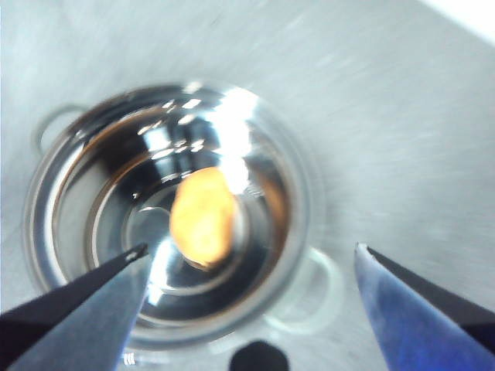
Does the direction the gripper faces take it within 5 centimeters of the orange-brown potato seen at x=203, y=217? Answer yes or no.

No

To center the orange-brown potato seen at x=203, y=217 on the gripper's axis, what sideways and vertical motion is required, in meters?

Left by 0.045 meters, then down by 0.069 meters

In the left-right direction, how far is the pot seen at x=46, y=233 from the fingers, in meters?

Left by 0.166 meters

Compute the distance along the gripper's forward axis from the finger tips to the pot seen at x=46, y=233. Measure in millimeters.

134 millimeters

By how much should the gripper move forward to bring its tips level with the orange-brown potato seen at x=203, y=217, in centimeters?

16.6 centimeters

